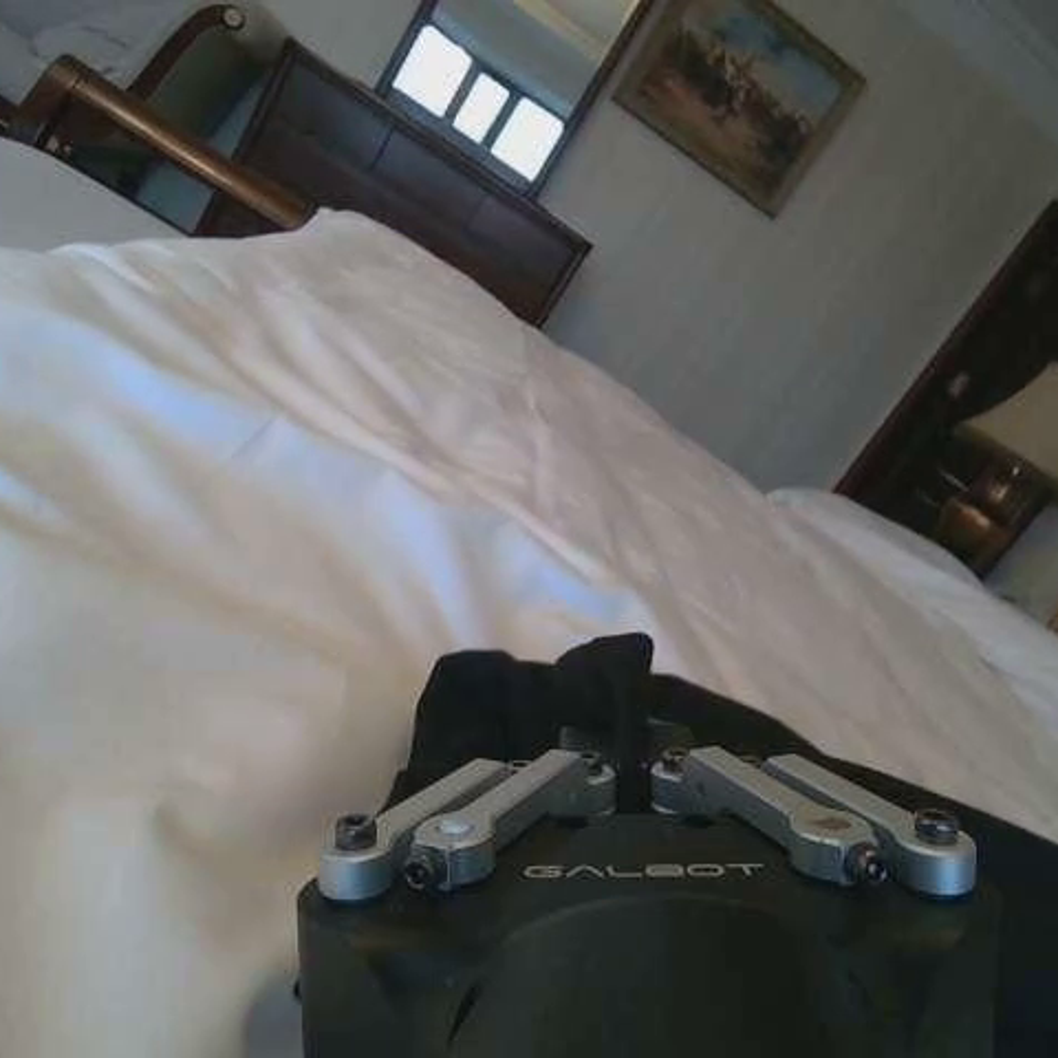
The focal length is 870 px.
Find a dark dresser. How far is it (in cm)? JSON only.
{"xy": [325, 133], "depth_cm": 281.9}
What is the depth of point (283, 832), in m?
0.18
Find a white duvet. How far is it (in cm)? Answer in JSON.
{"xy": [197, 490], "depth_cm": 28.6}
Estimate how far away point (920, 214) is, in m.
3.58
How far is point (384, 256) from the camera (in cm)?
118.9
